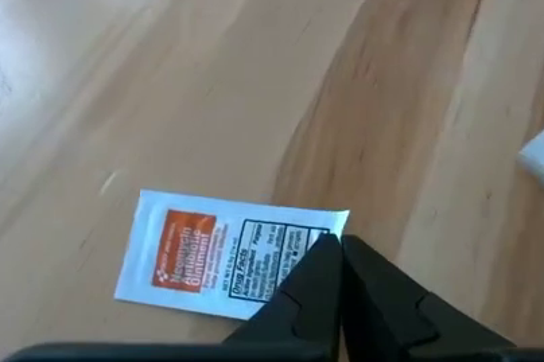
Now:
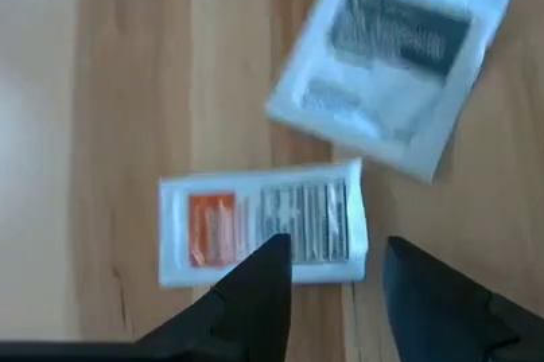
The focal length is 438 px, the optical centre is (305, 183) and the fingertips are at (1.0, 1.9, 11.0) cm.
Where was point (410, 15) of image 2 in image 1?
out of view
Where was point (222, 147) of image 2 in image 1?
[464, 169]
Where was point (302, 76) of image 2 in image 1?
out of view
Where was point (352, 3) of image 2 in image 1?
out of view
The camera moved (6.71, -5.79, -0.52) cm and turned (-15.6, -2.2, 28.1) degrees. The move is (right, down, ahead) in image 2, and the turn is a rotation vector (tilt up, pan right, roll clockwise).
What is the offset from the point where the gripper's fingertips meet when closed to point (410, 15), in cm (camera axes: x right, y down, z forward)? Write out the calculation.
Same point in image 1: out of view, so can't triangulate
Depth by eye ~ 13.0 cm
Right of the camera = (x - centre x) * depth / focal length = (410 - 305) * 13.0 / 438 = 3.1 cm
Down from the camera = (y - centre y) * depth / focal length = (15 - 183) * 13.0 / 438 = -5.0 cm
Offset = (right, down, depth) - fingertips = (3.1, -5.0, 13.0) - (1.0, 1.9, 11.0) = (2.1, -6.9, 2.0) cm
Would the fingertips close on that exact spot? no
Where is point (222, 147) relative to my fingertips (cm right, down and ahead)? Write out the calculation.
Same point in image 1: (464, 169)
Lens distortion: small
Without the rotation = (464, 169) rotated by (15.6, 2.2, -28.1) degrees = (437, -37)
Shift in x = 437 - 222 = 215 px
Pixels from centre = 437 - 305 = 132 px
Depth = (focal length * move right - pixels from centre * move ahead) / shift = (438 * 6.71 - 132 * (-0.52)) / 215 = (2938.98 - (-68.64)) / 215 = 3007.62 / 215 = 14.0 cm
Right of the camera = (x - centre x) * depth / focal length = (222 - 305) * 14.0 / 438 = -2.7 cm
Down from the camera = (y - centre y) * depth / focal length = (147 - 183) * 14.0 / 438 = -1.2 cm
Offset = (right, down, depth) - fingertips = (-2.7, -1.2, 14.0) - (1.0, 1.9, 11.0) = (-3.7, -3.1, 3.0) cm
Would the fingertips close on that exact spot? no
